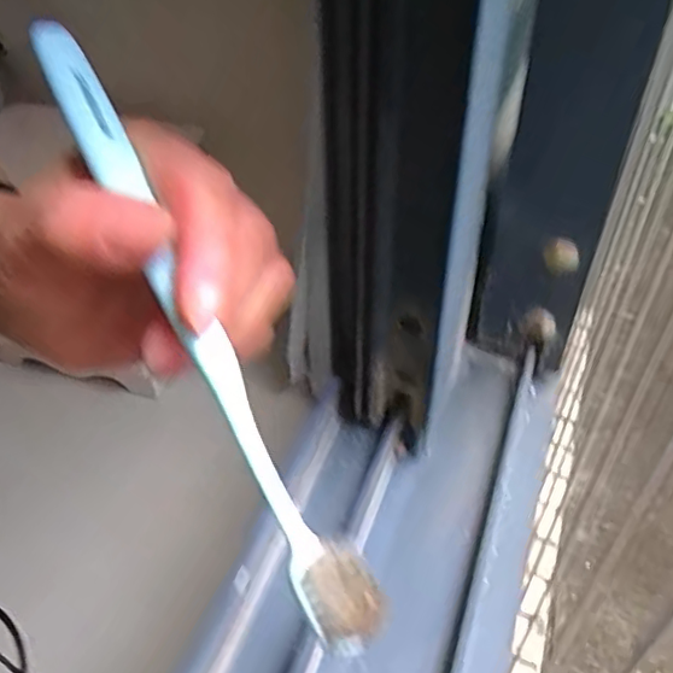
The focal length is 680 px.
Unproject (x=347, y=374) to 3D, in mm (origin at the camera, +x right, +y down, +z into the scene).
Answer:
(4, 14, 247)

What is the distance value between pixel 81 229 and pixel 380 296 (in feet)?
0.294

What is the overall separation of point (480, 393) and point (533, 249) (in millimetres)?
67

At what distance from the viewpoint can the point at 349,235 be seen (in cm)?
21.4

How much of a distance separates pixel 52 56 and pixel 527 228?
0.532 feet

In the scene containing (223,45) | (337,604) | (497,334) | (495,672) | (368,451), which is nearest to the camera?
(337,604)

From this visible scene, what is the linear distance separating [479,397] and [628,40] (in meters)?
0.141

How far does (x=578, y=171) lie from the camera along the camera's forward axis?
348 millimetres

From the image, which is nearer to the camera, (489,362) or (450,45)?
(450,45)

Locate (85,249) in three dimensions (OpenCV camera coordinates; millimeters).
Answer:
(-62, -21, 165)

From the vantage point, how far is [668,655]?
4.364 feet

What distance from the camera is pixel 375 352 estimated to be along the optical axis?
0.223 metres

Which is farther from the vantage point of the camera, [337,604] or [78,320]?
[78,320]

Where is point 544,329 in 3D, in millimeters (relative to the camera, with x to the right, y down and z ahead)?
(85, -3, 277)

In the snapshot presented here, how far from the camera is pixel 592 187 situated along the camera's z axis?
13.90 inches

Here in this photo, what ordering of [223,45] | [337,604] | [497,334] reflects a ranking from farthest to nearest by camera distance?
1. [223,45]
2. [497,334]
3. [337,604]

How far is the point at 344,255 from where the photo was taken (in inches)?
8.68

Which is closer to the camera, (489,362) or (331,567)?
(331,567)

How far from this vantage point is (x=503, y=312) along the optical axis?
278 millimetres

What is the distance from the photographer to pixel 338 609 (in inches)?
5.65

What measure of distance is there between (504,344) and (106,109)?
0.182 meters

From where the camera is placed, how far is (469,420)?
0.276m

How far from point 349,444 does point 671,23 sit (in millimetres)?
167
